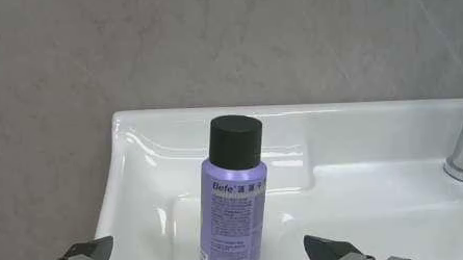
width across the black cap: 3.2 centimeters.
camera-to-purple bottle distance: 26.4 centimeters.
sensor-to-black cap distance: 25.6 centimeters.
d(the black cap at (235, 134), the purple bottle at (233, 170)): 2.4 centimeters.
